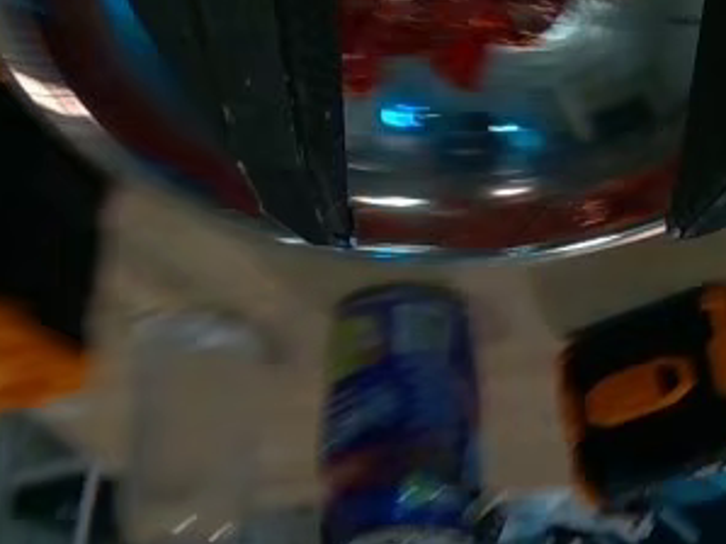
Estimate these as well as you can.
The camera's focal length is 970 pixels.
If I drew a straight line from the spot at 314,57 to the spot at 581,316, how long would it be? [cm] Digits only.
29.3
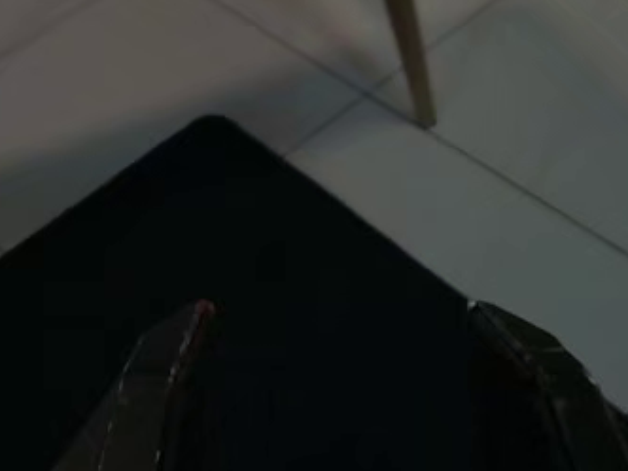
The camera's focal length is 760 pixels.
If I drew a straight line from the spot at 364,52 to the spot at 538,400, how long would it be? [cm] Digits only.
98.5
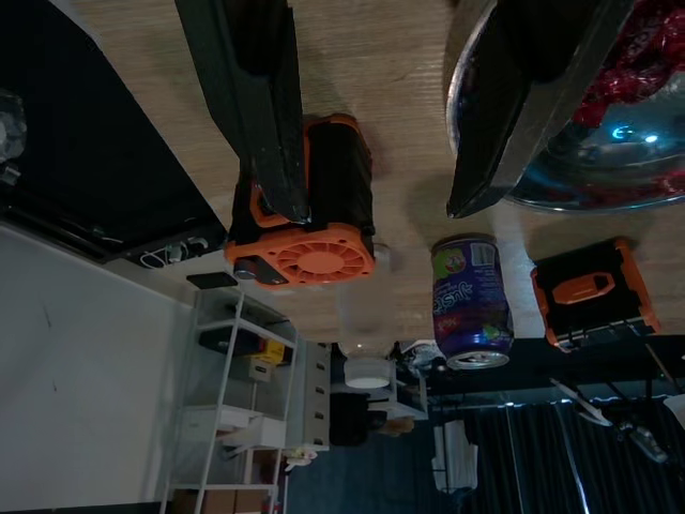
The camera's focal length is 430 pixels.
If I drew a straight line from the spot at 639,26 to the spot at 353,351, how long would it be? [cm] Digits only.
23.9
